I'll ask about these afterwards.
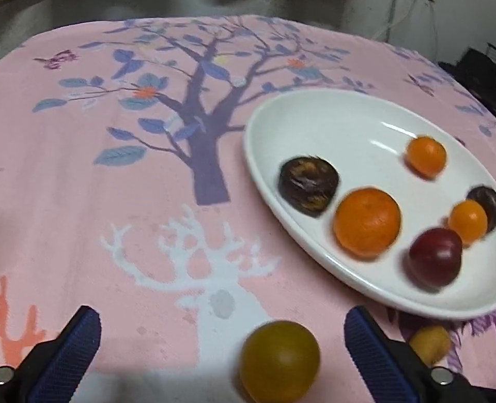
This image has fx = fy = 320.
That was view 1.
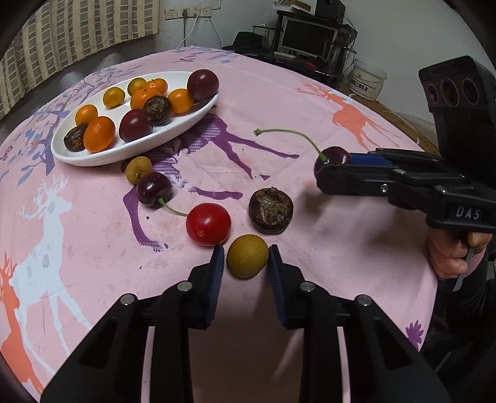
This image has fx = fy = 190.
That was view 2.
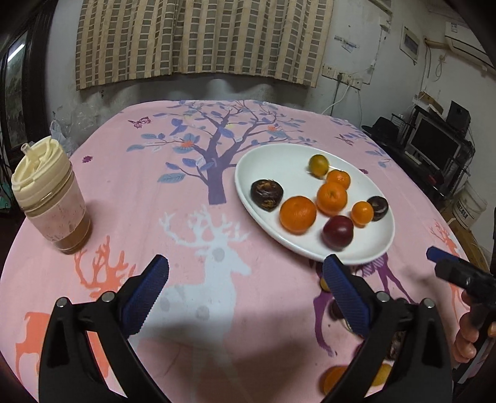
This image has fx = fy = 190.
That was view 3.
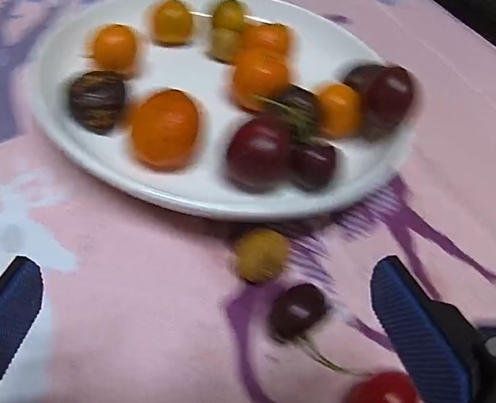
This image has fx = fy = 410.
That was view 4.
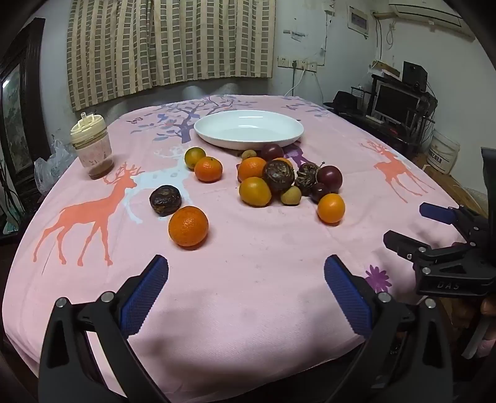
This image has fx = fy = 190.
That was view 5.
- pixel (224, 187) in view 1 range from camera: 23.1 cm
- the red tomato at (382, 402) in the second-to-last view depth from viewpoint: 14.4 cm
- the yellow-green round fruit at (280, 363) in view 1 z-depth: 11.9 cm
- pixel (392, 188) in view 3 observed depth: 35.4 cm
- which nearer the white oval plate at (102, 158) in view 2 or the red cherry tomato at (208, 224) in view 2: The red cherry tomato
